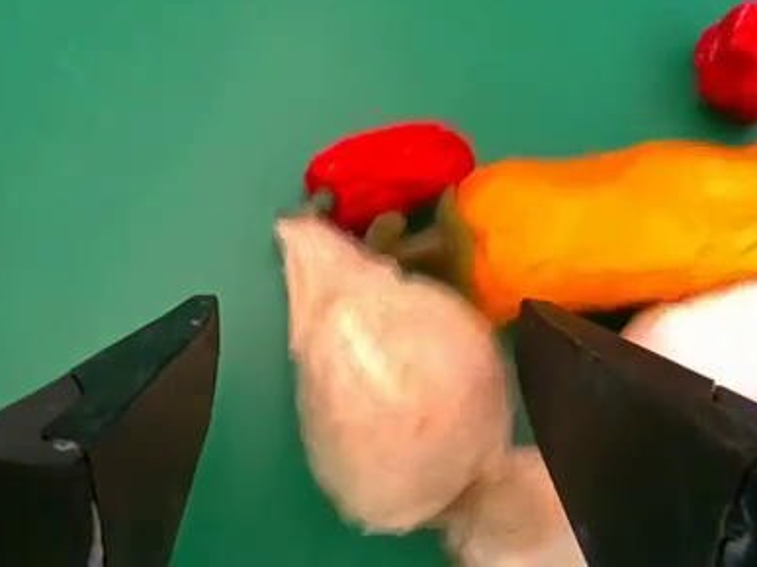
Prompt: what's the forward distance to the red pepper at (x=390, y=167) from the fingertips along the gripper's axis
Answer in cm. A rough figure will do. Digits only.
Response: 3

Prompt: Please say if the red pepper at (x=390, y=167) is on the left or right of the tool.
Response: right

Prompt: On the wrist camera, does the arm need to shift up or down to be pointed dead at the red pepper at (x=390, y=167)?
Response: up

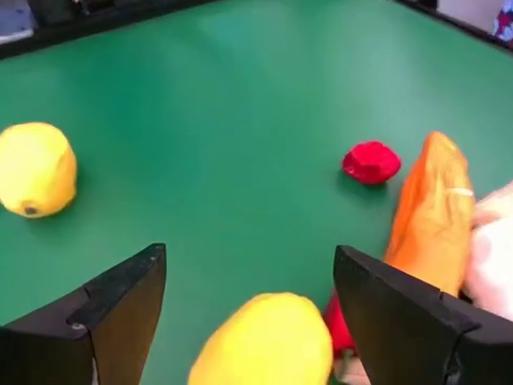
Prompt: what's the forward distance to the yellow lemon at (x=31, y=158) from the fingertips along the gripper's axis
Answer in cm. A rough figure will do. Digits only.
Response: 11

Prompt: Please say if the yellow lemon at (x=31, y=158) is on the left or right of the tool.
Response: left

